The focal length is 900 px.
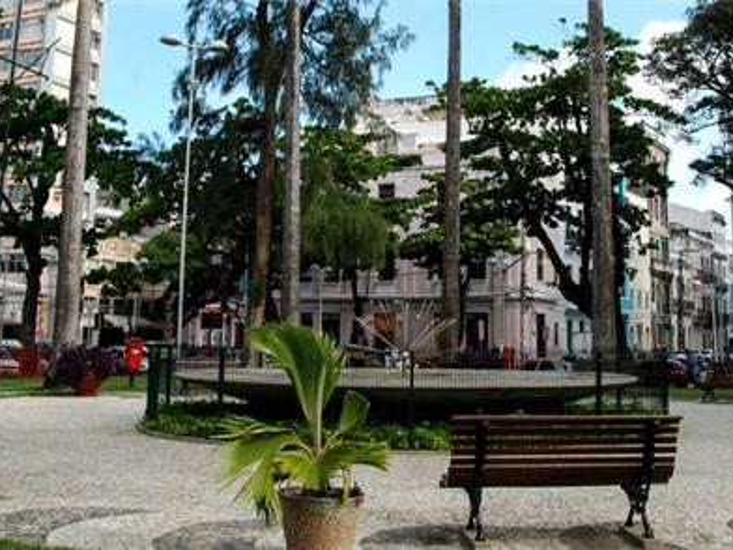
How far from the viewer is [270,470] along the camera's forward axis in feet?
16.4

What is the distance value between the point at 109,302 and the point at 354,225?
37.7 metres

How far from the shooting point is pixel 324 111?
25.4 metres

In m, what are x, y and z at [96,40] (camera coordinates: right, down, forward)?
(-21.84, -18.97, 72.46)

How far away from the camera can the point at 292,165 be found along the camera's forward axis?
22.6 m

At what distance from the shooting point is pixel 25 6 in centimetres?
7009

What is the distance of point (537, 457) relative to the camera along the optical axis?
251 inches

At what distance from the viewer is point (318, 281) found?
60.1m

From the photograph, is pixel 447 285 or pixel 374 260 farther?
pixel 374 260

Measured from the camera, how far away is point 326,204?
33.0m

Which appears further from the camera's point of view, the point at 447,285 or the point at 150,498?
the point at 447,285

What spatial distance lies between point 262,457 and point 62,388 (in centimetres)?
1902

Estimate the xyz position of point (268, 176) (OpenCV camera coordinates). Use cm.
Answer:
(-268, -268, 2442)

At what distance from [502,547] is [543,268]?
5263cm

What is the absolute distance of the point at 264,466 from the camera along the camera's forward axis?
16.4ft

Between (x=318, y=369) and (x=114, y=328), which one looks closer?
(x=318, y=369)

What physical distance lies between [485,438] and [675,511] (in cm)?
249

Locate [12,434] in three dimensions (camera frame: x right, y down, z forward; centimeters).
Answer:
(-513, 231, 1297)

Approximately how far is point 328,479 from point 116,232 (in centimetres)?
3500

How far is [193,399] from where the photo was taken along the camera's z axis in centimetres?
1584

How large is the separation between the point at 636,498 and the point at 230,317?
204 ft

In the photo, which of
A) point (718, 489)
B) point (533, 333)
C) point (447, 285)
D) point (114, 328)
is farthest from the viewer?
point (114, 328)

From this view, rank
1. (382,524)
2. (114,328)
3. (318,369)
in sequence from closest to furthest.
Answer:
(318,369) → (382,524) → (114,328)
